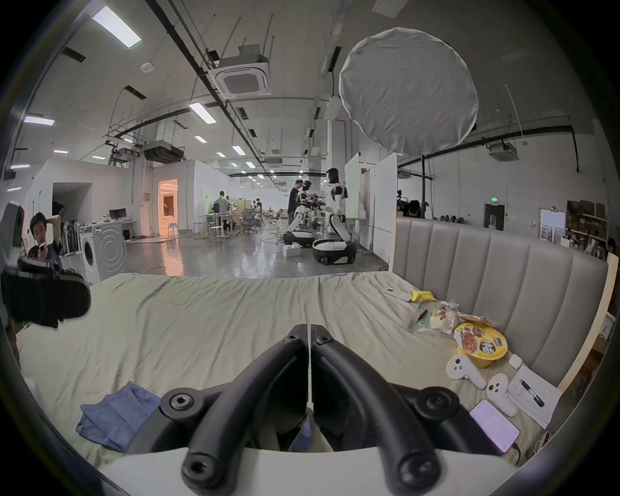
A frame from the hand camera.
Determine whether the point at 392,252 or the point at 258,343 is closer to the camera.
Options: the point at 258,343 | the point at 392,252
the point at 258,343
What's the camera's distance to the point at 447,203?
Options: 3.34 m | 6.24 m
6.24 m
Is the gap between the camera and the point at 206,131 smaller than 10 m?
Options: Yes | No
Yes
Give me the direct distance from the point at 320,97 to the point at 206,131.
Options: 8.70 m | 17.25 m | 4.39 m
4.39 m
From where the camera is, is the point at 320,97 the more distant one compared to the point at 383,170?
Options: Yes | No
Yes
